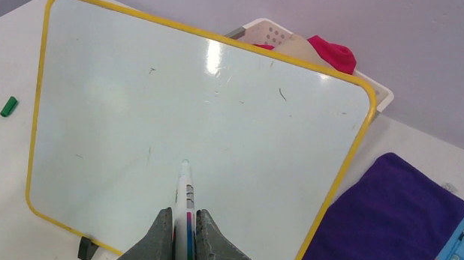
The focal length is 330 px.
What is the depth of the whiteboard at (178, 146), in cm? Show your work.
True span ≈ 33.9 cm
Edge pixels: (36, 104), (332, 192)
Span in pixels = √((332 - 36)² + (192 - 104)²) = 309 px
Distance = focal length × true span / span in pixels = 330 × 33.9 / 309 = 36.2 cm
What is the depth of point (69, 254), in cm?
42.8
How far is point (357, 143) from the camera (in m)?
0.289
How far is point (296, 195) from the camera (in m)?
0.320
